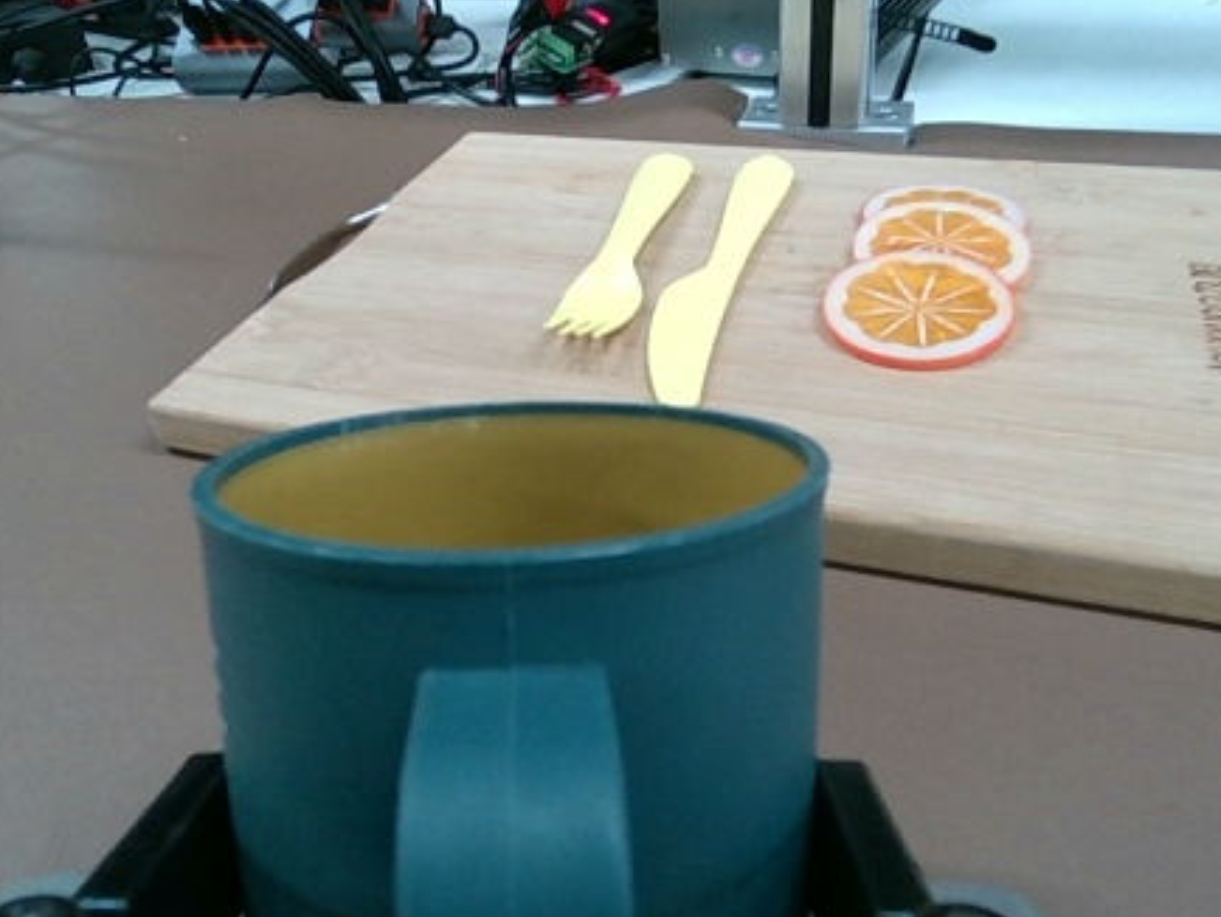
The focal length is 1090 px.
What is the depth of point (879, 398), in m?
0.30
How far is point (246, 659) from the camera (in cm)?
11.9
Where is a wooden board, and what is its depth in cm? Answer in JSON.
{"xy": [1140, 459], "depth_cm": 27.4}
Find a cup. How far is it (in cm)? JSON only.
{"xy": [516, 634], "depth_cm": 10.8}
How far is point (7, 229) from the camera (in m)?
0.51
